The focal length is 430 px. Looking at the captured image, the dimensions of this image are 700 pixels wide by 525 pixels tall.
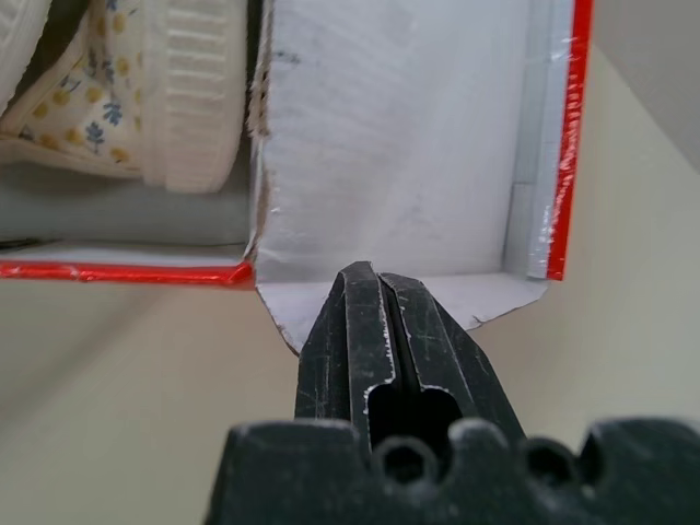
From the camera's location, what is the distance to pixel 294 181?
0.337 ft

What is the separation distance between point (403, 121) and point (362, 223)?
0.102 ft

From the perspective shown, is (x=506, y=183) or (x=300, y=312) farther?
(x=506, y=183)

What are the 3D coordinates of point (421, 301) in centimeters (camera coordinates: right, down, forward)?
(1.3, 0.7, 7.5)

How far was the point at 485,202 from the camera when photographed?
0.145 m

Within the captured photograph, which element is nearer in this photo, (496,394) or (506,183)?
(496,394)

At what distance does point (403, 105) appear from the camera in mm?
120

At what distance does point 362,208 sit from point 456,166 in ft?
0.129

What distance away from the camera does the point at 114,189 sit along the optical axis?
0.154 m

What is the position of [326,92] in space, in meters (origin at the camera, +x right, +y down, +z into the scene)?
(-0.004, -0.041, 0.103)

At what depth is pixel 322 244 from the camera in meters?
0.111

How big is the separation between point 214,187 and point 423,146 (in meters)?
0.071

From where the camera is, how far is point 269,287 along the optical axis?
10.2 cm

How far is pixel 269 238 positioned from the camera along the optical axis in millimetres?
102

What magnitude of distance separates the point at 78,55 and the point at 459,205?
12.5 centimetres

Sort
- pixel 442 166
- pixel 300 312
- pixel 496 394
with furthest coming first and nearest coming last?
pixel 442 166 → pixel 300 312 → pixel 496 394

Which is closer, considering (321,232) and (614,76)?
(321,232)

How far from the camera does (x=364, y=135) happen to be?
113mm

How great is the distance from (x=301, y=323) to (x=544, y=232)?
9.8 centimetres

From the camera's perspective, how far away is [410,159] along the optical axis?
0.410 feet

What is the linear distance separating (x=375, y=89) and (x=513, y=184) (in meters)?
0.065

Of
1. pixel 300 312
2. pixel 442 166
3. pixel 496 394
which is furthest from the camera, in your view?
pixel 442 166

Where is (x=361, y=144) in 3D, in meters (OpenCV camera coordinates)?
(0.004, -0.030, 0.113)
